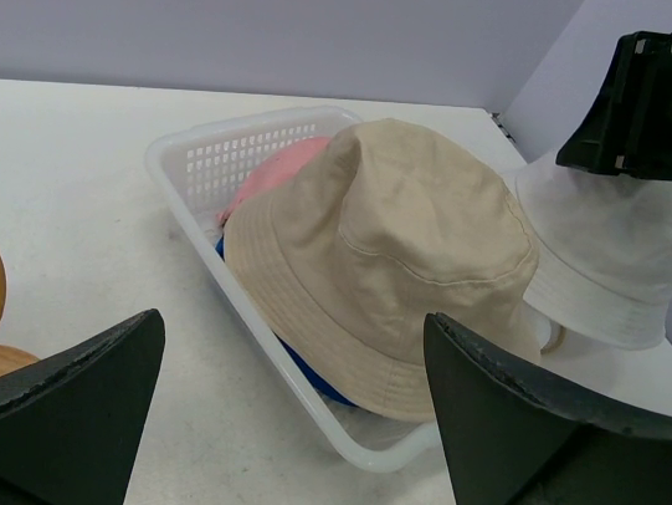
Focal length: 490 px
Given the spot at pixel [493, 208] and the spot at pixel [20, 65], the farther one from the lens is the spot at pixel [20, 65].
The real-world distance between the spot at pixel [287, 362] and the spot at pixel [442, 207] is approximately 15 cm.
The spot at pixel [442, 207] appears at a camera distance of 32 cm.
